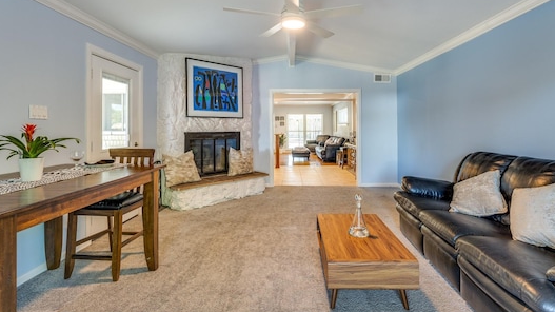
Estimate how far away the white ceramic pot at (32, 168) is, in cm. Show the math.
Opposite edges: (19, 169), (43, 169)
Real size ≈ 16.8 cm
Apparent size = 43 − 19 = 24 px
Focal length ≈ 270 px
Depth = focal length × real size ÷ apparent size = 270 × 16.8 ÷ 24 = 189.0 cm
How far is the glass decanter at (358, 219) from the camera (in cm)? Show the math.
Opposite edges: (355, 194), (364, 238)
Real size ≈ 35.3 cm
Apparent size = √((364 − 355)² + (238 − 194)²) = 45 px
Depth = focal length × real size ÷ apparent size = 270 × 35.3 ÷ 45 = 211.8 cm
